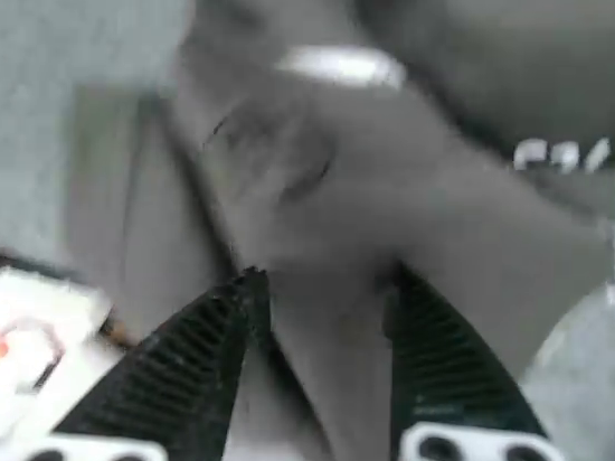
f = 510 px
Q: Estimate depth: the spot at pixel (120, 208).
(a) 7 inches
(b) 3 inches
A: a
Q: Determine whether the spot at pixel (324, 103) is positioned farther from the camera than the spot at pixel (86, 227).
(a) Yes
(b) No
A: b
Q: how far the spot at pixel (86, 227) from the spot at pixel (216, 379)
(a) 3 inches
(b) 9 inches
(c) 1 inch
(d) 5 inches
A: d
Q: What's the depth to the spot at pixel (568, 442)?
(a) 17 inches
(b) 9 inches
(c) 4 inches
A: b
